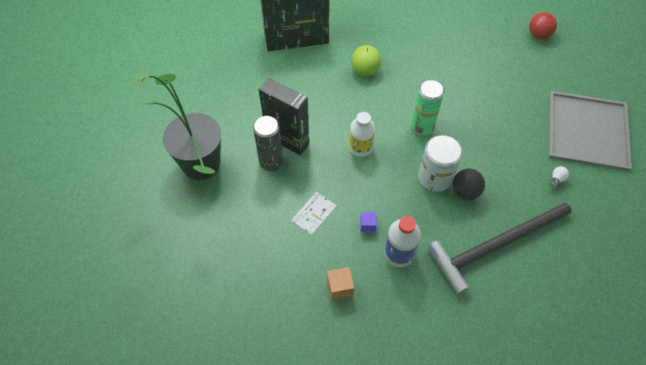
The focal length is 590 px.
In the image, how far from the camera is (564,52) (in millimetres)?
1453

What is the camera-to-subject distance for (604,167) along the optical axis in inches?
50.33

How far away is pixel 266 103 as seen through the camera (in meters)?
1.203

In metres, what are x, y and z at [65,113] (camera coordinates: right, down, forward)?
(-0.593, -0.158, 1.354)

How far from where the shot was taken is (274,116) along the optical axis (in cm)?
122.5

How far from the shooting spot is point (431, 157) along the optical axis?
1.161 meters

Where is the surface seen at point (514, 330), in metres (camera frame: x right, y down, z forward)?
(0.360, 0.277, 1.093)

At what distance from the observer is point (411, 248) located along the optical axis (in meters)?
1.086

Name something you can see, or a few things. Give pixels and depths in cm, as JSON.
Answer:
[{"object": "bottle", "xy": [362, 135], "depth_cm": 122.7}, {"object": "block", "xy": [340, 283], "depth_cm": 109.6}, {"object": "can", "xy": [427, 107], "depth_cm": 123.2}]

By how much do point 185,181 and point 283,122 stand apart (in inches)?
9.76

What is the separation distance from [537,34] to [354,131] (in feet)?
1.880

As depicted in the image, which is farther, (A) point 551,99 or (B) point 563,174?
(A) point 551,99

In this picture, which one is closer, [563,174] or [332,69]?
[563,174]

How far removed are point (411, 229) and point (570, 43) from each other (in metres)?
0.760

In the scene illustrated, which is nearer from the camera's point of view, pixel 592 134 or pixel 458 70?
pixel 592 134

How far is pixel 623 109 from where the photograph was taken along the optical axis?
135.5cm

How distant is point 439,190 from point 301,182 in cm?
29.3

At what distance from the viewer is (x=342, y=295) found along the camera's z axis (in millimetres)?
1113
